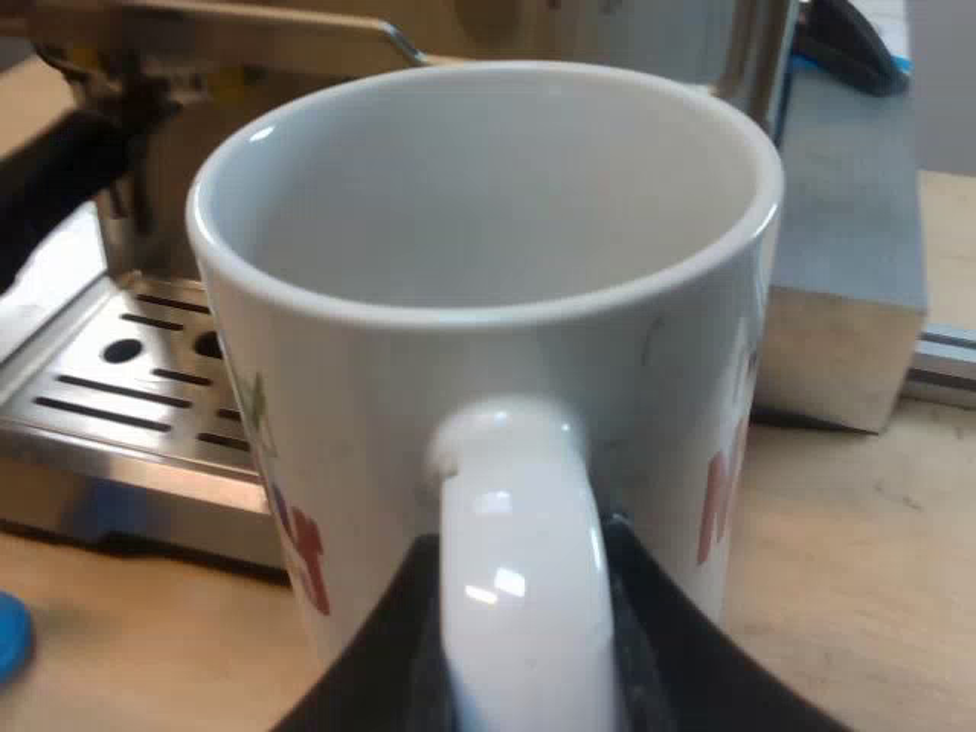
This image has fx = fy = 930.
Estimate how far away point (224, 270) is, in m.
0.114
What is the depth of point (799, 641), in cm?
38.0
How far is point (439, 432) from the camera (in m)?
0.109
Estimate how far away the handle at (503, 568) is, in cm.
9.1
